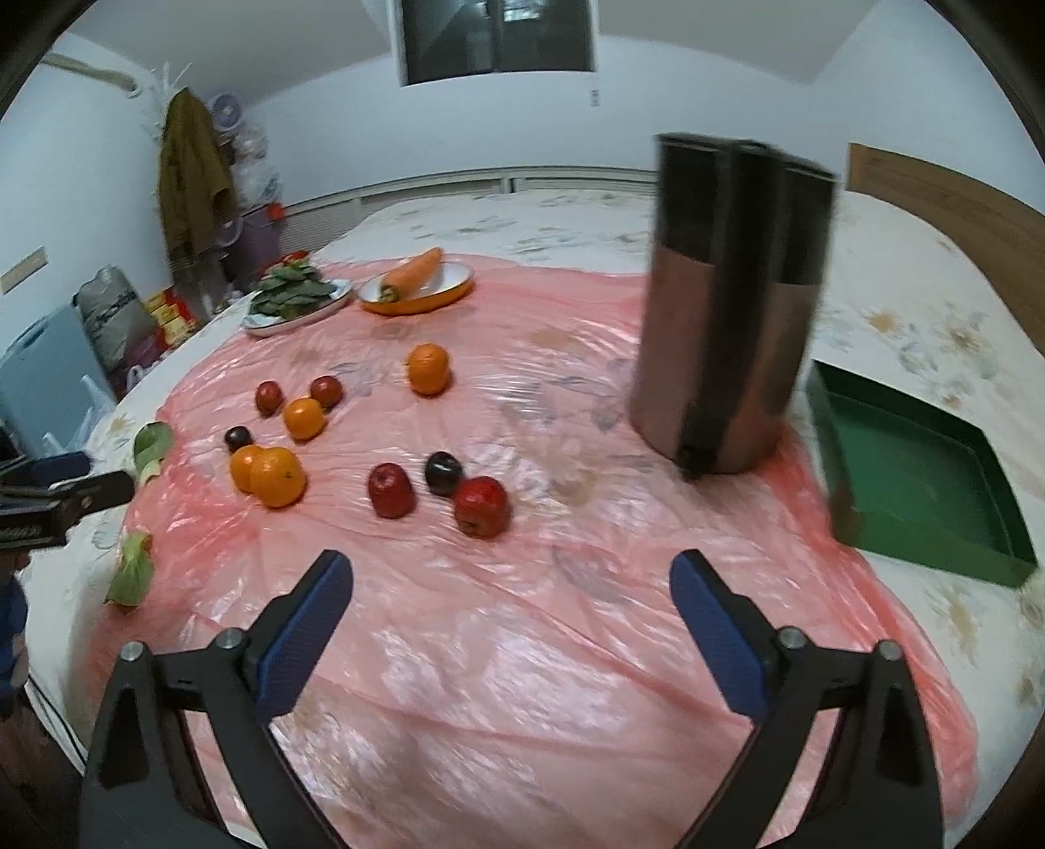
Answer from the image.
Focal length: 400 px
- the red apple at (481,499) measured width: 1.3 inches
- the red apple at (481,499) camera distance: 9.0 inches
